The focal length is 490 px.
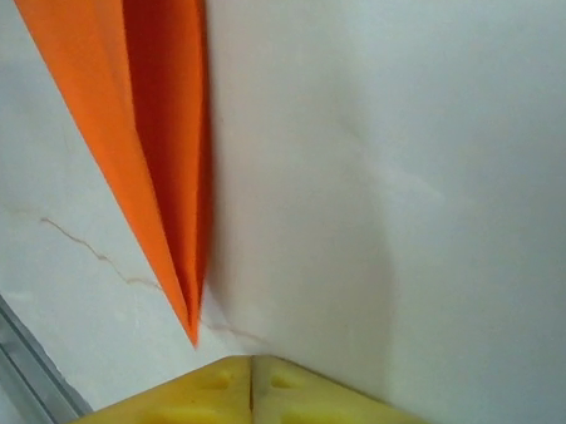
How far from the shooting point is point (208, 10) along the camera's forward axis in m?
0.08

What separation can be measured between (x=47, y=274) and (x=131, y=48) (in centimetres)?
10.8

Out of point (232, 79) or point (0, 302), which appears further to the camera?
point (0, 302)

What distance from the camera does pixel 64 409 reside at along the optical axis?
0.620 feet

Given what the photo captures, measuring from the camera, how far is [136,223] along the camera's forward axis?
0.10m

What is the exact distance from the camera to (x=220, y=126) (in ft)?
0.28

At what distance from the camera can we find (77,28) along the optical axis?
97mm

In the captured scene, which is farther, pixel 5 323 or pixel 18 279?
pixel 5 323

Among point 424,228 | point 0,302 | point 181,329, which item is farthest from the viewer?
point 0,302

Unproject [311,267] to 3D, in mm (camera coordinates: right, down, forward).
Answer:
(4, 9, 80)

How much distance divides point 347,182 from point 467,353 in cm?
2.7

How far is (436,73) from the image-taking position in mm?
58

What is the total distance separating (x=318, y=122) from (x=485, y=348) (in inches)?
1.45

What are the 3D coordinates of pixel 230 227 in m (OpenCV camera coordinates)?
(-0.010, 0.003, 0.090)

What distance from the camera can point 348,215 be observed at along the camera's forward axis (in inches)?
2.84

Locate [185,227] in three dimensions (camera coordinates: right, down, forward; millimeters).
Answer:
(-18, 3, 88)

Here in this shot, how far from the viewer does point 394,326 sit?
72mm

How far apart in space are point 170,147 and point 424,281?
0.05 metres

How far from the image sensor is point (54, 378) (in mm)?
188

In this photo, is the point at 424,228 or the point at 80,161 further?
the point at 80,161

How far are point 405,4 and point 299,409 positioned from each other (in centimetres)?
5.6

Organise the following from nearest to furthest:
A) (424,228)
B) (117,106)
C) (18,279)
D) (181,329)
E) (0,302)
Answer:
(424,228) < (117,106) < (181,329) < (18,279) < (0,302)
